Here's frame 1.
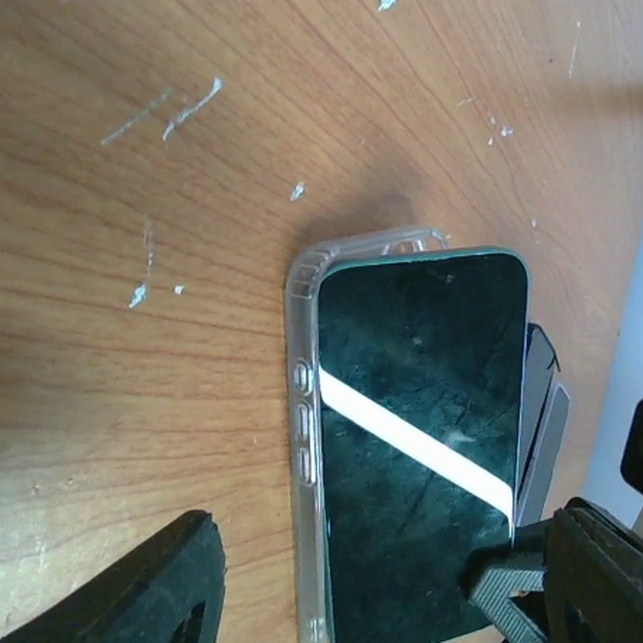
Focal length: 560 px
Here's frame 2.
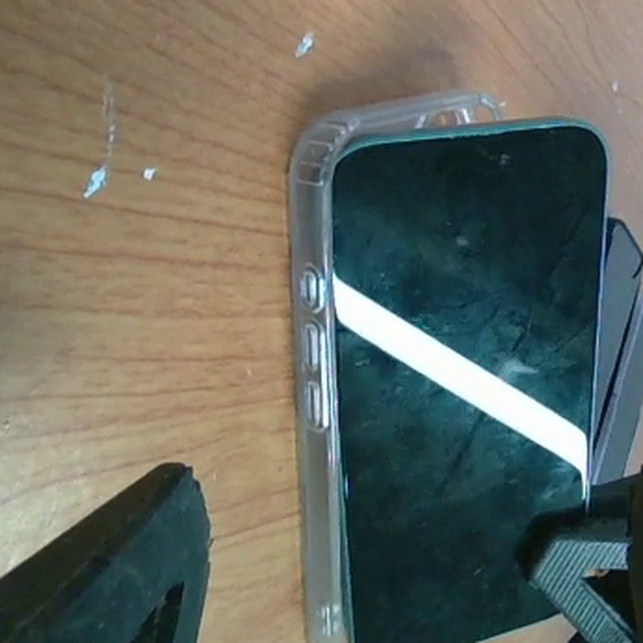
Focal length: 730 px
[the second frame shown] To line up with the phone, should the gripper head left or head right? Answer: right
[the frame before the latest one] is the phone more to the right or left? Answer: right
